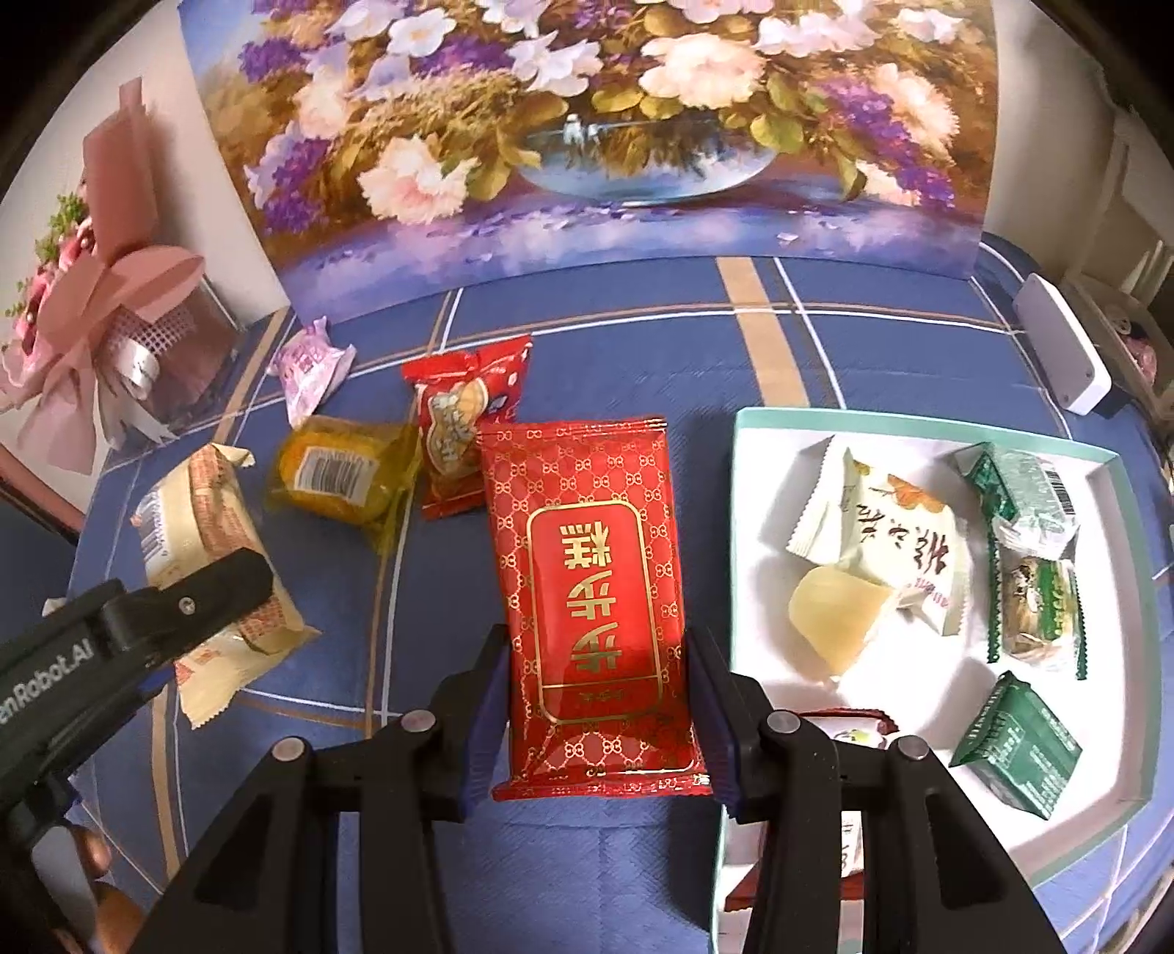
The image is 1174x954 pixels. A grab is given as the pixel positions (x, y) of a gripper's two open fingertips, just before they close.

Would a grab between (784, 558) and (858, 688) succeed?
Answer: Yes

